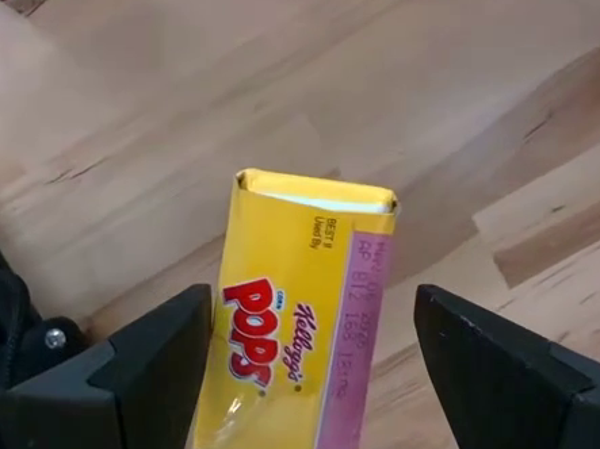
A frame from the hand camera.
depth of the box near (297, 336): 10.0 cm
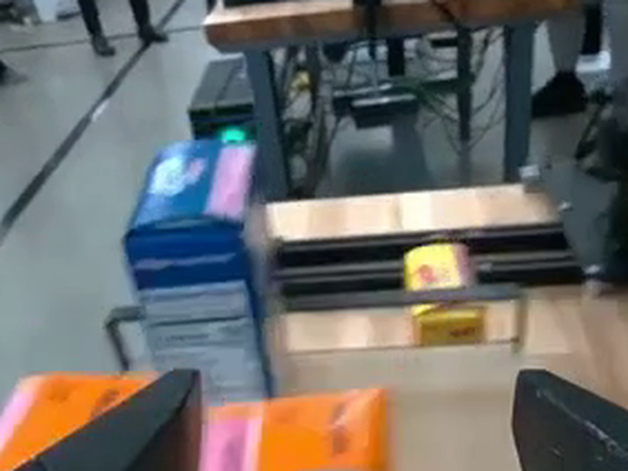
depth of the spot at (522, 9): 151.9 cm
